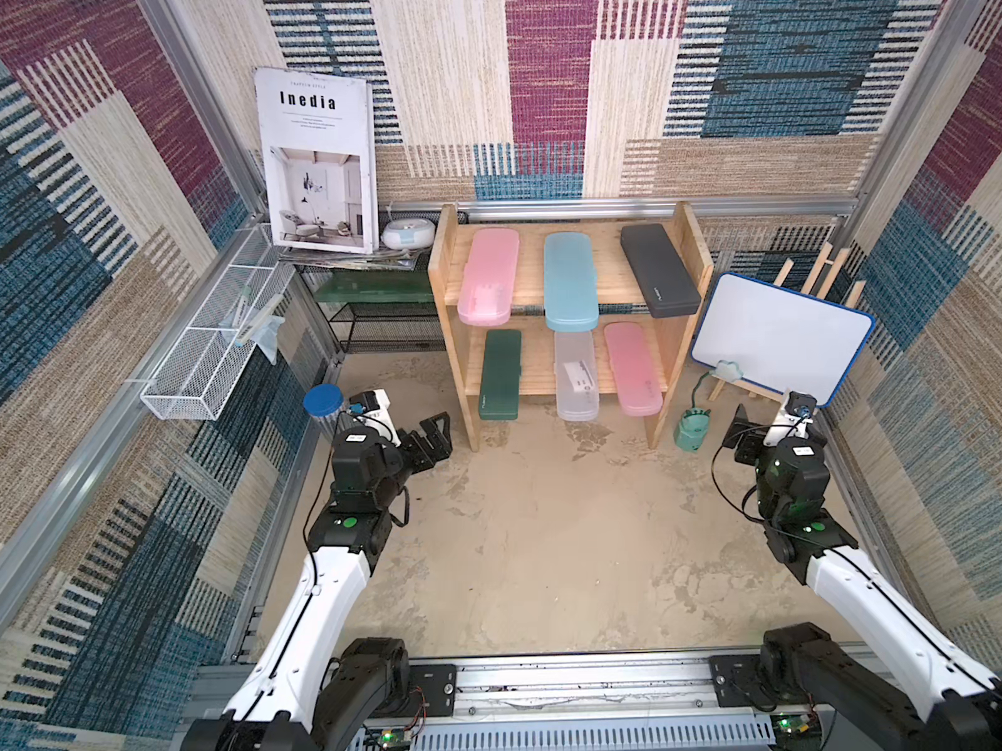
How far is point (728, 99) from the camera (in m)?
0.82
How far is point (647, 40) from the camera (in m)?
0.75
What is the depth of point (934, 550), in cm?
81.8
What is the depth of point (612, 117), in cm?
84.2
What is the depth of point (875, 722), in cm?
51.2
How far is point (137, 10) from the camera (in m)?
0.68
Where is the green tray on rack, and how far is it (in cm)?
(342, 285), 101.5 cm
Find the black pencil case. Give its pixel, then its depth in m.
(667, 289), 0.668 m
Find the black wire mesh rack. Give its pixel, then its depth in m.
(358, 327), 1.200 m
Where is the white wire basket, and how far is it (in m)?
(196, 379), 0.719 m
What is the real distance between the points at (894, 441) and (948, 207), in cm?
41.7
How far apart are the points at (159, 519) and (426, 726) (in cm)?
50.6
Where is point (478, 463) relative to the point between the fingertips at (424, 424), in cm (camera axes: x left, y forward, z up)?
-6.1, 21.0, -9.9
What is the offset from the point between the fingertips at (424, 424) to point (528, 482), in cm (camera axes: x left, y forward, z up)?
-17.1, 18.6, -13.6
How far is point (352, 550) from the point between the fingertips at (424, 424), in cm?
29.3
